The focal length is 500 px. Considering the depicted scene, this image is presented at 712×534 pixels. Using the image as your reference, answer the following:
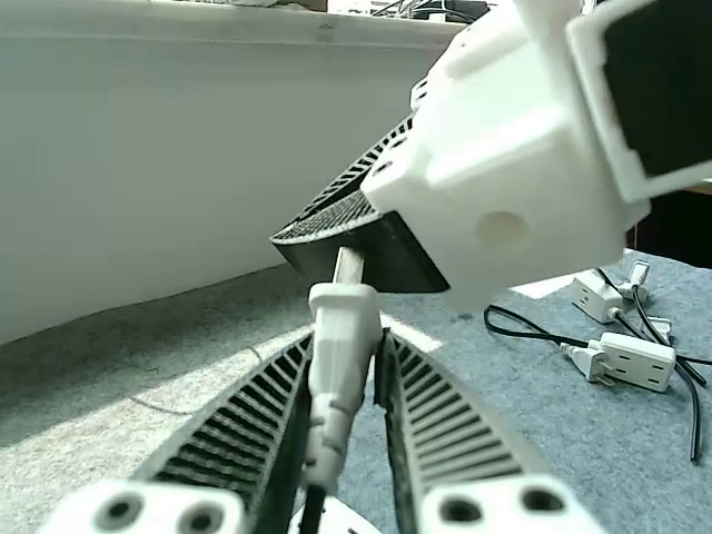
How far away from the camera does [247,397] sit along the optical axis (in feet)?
0.325

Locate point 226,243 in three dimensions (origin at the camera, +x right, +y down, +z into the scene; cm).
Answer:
(-13.8, -2.4, 53.6)

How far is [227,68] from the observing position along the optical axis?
47.9cm

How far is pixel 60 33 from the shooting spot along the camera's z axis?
14.92 inches

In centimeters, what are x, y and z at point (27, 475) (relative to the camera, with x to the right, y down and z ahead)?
(-21.0, 13.5, 32.1)

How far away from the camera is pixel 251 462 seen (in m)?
0.086

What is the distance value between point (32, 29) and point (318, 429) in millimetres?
403

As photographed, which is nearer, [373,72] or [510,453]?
[510,453]

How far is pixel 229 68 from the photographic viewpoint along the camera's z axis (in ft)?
1.575

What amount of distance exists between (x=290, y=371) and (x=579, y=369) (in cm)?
38.8

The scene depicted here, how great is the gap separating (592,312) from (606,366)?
121 millimetres

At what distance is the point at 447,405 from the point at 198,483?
46 millimetres

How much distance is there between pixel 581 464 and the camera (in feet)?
1.079

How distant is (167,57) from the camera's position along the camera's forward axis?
442 millimetres

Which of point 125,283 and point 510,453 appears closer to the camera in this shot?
point 510,453

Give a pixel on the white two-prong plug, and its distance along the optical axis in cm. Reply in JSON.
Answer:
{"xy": [339, 362], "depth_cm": 10.8}

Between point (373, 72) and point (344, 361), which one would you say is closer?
point (344, 361)

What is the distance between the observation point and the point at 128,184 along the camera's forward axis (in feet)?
1.493
